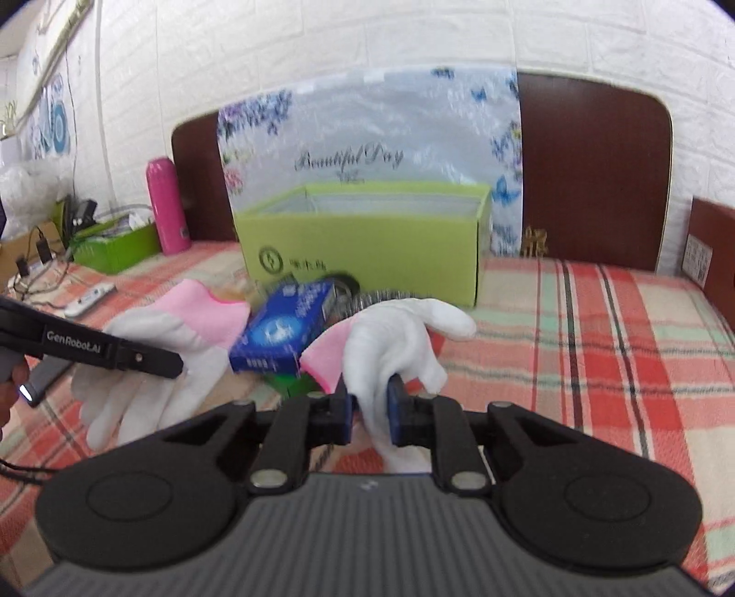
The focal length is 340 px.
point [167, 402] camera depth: 203 mm
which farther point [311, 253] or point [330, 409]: point [311, 253]
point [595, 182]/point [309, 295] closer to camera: point [309, 295]
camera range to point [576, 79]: 294 mm
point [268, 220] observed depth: 361 mm
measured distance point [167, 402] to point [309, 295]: 150 mm
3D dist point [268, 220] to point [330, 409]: 306 mm
